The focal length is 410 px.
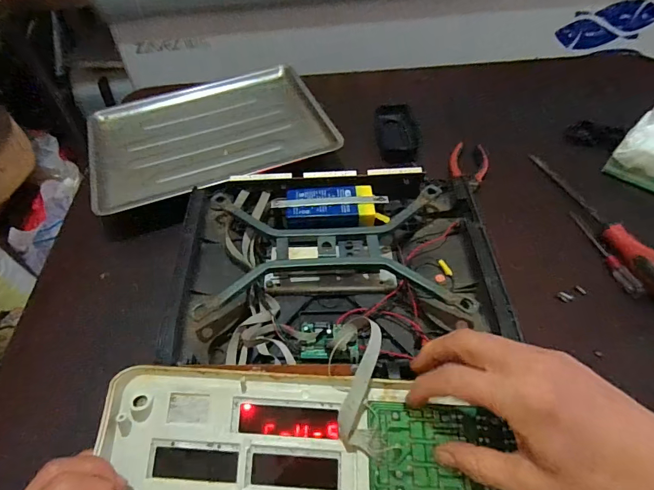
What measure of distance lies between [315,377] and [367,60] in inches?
45.54

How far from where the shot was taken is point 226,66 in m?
1.173

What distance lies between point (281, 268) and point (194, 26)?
0.970 metres

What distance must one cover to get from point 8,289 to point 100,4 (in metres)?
0.769

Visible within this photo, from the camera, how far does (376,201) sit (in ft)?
1.564

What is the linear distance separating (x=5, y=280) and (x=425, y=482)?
1096 millimetres

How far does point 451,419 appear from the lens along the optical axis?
0.322m

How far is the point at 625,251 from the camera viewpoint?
49.0 cm

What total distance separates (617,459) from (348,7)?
1228 millimetres

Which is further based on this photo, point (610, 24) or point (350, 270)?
point (610, 24)

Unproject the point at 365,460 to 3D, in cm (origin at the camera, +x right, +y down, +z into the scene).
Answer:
(2.8, 15.8, 30.8)

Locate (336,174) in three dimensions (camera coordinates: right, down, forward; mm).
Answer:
(11, -88, 519)

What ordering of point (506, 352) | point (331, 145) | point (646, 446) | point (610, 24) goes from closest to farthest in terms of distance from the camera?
point (646, 446) → point (506, 352) → point (331, 145) → point (610, 24)

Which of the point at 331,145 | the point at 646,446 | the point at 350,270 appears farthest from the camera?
the point at 331,145

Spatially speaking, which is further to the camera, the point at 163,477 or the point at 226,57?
the point at 226,57

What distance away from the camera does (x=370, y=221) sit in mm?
473

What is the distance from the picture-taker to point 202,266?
439 millimetres

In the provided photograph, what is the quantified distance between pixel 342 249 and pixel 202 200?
18.2 cm

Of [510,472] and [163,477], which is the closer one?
[510,472]

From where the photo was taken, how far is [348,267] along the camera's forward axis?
0.437 m

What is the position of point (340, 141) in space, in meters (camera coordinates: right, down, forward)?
(0.017, -0.144, 0.582)

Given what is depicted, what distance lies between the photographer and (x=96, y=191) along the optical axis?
52.3 centimetres

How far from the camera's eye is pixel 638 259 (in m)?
0.479
